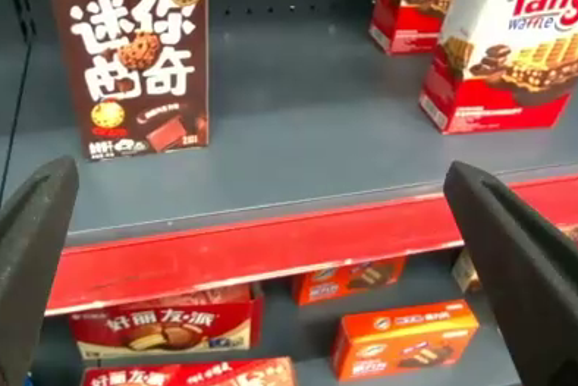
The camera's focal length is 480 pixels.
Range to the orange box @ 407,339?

around 51.6 centimetres

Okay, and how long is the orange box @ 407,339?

around 14.7 centimetres

